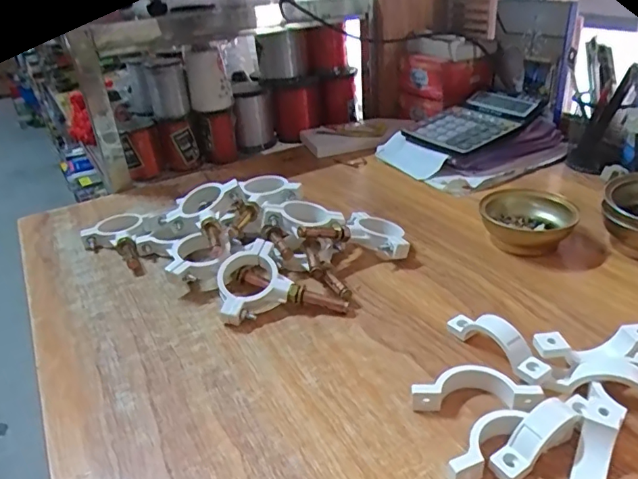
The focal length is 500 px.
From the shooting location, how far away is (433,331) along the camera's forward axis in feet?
1.417

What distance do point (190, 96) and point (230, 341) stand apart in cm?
49.2

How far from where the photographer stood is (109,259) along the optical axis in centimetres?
58.0

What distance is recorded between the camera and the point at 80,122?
3.521 feet

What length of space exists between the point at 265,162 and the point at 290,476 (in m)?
0.595

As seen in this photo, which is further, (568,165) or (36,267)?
(568,165)

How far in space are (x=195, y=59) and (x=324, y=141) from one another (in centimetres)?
24.1

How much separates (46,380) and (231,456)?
18.7cm

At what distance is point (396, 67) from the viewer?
0.937 metres

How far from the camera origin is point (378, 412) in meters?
0.362

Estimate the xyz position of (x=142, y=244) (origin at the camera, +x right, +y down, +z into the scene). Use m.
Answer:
(-0.202, 0.006, 0.569)

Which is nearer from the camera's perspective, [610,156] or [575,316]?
[575,316]

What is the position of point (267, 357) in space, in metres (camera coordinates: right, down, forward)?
(-0.043, 0.099, 0.419)

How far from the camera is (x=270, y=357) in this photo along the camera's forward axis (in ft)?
1.377

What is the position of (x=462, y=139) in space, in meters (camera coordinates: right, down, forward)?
(0.208, -0.145, 0.722)

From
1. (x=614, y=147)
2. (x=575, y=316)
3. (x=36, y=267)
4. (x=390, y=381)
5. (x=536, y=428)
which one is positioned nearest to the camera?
(x=536, y=428)

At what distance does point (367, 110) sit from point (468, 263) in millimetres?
522

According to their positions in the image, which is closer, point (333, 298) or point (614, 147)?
point (333, 298)

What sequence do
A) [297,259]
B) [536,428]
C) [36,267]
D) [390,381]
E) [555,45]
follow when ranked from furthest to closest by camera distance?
[555,45] > [36,267] > [297,259] > [390,381] > [536,428]

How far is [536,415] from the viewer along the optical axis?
31.8cm

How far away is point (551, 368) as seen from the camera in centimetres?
37.3

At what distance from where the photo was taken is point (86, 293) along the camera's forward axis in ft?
1.695

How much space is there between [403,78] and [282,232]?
547mm
